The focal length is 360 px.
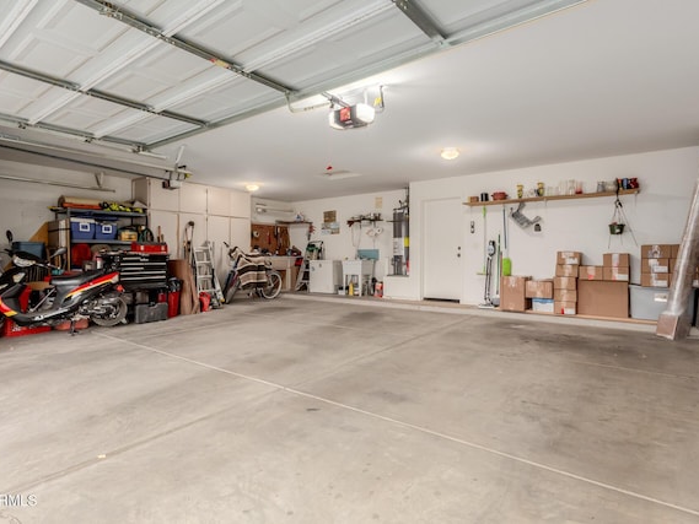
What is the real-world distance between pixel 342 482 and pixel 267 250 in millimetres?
8110

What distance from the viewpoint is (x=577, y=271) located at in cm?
590

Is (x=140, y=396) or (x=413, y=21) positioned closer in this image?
(x=413, y=21)

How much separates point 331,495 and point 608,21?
3308mm

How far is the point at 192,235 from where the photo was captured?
775cm

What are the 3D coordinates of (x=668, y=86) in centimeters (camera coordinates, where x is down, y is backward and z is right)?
(-164, -346, 298)

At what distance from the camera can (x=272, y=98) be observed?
3.51 m

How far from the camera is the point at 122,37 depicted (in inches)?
97.4

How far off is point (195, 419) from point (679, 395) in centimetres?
350

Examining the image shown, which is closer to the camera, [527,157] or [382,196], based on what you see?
[527,157]

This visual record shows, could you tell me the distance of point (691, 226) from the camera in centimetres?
468

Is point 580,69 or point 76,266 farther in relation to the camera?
point 76,266

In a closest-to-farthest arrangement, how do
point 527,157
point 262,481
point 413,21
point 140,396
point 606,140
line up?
point 262,481 < point 413,21 < point 140,396 < point 606,140 < point 527,157

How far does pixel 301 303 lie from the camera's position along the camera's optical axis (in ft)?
26.0

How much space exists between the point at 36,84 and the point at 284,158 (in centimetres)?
327

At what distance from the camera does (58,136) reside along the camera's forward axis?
4415mm

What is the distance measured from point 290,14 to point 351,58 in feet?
2.20

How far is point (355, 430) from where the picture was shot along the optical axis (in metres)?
2.19

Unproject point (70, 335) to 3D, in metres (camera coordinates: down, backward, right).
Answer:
(0.99, -4.81, -3.75)

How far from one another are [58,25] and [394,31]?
2.20 metres

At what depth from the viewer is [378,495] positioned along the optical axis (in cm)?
159

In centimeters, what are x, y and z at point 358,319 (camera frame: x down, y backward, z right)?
(95, -598, 14)

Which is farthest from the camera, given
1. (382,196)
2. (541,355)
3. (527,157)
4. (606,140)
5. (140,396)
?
(382,196)
